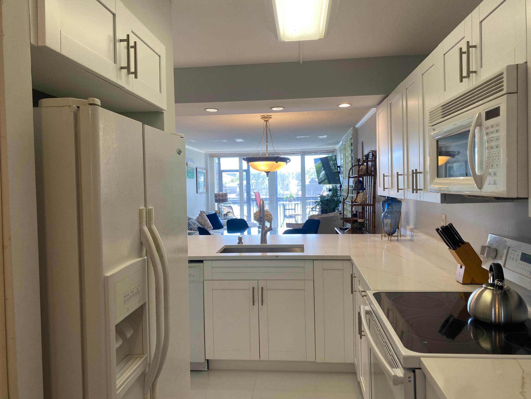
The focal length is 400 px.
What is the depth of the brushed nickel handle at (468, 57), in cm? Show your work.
Edges: (468, 41), (469, 77)
Physical span ≈ 13.9 cm
Apparent span = √((469 − 468)² + (77 − 41)²) = 36 px
Distance from the camera = focal length × physical span ÷ apparent span = 400 × 13.9 ÷ 36 = 154.4 cm
